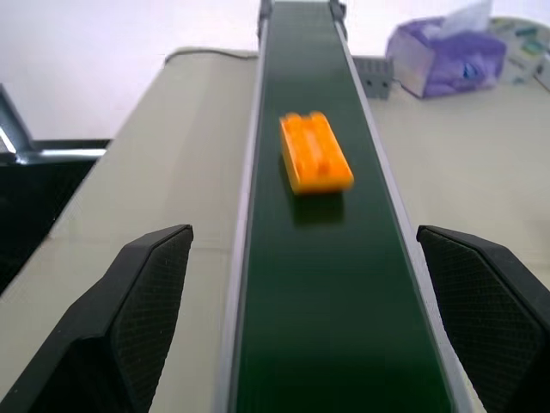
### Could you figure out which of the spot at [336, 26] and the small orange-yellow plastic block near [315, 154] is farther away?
spot at [336, 26]

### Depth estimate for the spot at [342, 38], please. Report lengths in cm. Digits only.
37.9

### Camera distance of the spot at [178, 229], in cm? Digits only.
9.4

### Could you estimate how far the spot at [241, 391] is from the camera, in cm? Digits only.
11.5

